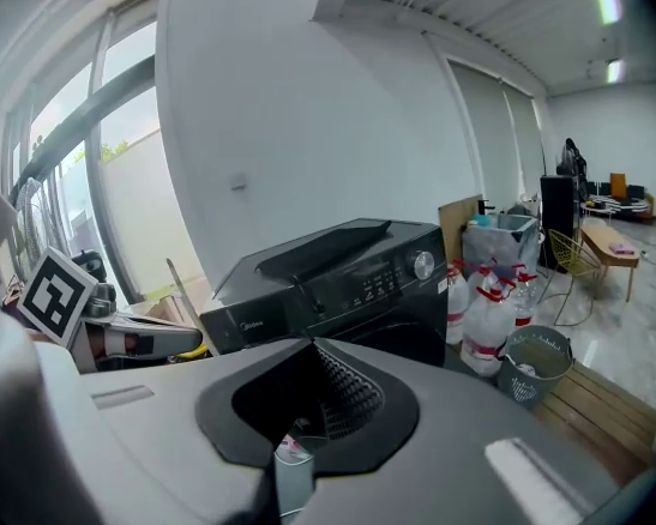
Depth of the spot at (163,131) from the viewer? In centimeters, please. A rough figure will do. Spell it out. sixty-six centimetres
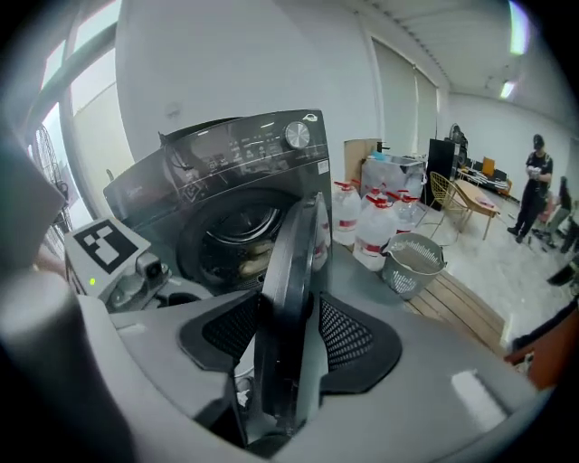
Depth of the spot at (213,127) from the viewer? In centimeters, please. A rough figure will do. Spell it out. twenty-one centimetres
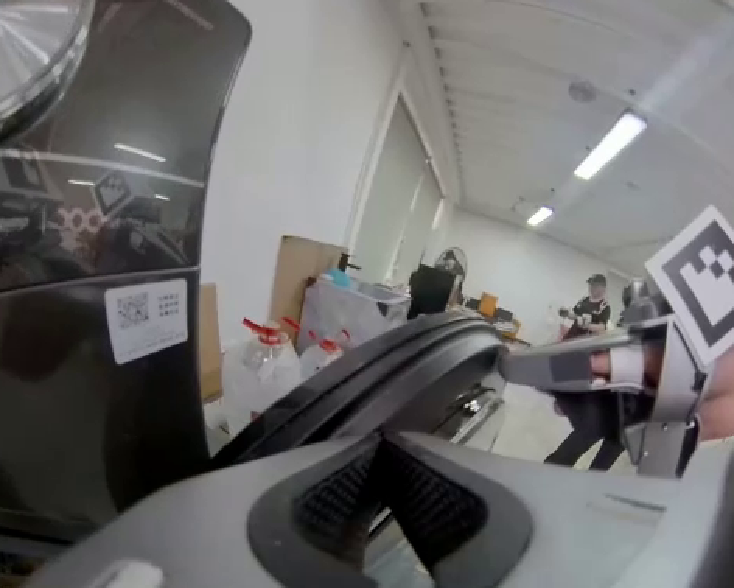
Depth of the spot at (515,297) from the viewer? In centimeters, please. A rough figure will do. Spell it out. four hundred forty-six centimetres
